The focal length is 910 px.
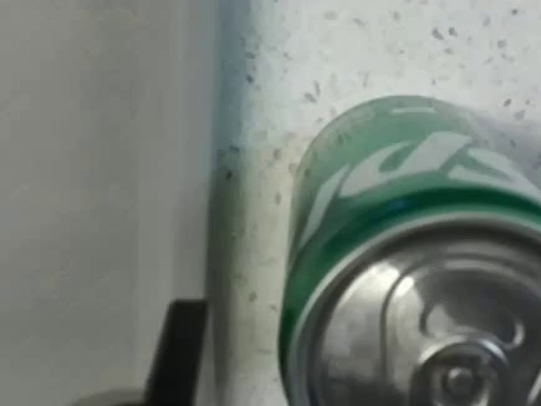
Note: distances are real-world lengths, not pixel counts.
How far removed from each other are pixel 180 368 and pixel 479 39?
132 mm

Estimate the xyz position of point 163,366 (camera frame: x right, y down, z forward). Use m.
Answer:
(-0.016, 0.024, 0.132)

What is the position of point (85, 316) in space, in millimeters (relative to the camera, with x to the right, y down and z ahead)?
(-51, 32, 251)

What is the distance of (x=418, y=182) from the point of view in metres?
0.15

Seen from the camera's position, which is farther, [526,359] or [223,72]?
[223,72]

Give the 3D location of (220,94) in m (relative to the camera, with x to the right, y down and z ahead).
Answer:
(-0.013, -0.028, 0.234)

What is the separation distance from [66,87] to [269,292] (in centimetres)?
7.6

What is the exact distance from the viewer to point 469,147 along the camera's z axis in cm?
17.0

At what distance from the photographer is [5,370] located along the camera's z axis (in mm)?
256

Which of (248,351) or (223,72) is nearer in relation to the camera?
(223,72)

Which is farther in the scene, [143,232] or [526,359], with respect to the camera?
[143,232]

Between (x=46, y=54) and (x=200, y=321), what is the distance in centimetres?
11.1

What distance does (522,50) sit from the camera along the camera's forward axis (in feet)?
0.75

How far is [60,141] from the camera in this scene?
0.24 metres

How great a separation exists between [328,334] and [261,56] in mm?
107

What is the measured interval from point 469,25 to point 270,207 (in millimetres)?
69

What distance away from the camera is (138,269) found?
0.25m

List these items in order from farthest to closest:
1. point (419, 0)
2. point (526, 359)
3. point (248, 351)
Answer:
point (248, 351) → point (419, 0) → point (526, 359)

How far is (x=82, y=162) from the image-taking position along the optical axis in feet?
0.79

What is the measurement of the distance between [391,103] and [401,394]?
9.1 centimetres

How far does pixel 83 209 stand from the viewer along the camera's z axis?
243 millimetres

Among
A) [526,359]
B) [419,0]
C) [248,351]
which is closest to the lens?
[526,359]

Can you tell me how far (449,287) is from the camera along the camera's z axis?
0.449 ft
